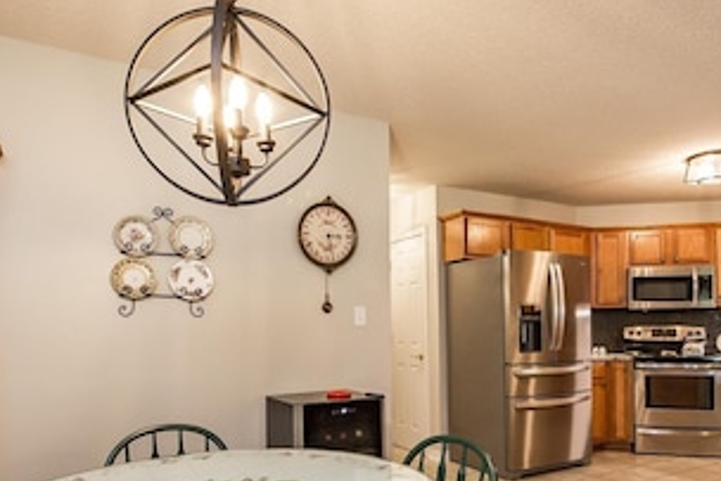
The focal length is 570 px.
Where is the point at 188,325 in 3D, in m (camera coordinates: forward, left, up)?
(2.92, 0.85, -0.46)

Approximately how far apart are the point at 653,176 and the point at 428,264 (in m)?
2.06

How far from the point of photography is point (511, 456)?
4213 millimetres

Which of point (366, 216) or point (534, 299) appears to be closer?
point (366, 216)

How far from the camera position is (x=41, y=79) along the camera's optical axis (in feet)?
9.38

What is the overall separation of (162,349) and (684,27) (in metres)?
2.79

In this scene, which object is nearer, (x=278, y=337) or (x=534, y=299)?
(x=278, y=337)

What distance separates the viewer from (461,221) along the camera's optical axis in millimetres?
4917

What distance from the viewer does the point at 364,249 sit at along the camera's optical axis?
346 centimetres

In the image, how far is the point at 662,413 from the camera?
4827 mm

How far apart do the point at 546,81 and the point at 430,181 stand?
204cm

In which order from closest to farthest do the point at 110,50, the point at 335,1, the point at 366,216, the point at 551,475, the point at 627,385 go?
the point at 335,1 < the point at 110,50 < the point at 366,216 < the point at 551,475 < the point at 627,385

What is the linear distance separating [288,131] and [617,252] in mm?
3770

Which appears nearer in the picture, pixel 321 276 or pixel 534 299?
pixel 321 276

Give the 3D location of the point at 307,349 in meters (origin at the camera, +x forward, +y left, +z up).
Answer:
(3.20, 0.28, -0.64)

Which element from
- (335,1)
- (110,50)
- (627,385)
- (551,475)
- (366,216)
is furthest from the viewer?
(627,385)

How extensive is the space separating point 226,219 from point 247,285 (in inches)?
14.2

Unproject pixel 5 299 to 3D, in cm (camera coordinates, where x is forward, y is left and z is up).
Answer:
(259, 150, -29)

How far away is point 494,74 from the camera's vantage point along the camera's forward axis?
3004mm

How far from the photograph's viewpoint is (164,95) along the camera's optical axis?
3148 mm

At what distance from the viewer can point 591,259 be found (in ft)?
18.3

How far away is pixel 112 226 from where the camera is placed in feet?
9.40

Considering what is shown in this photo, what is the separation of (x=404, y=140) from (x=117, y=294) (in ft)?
6.97
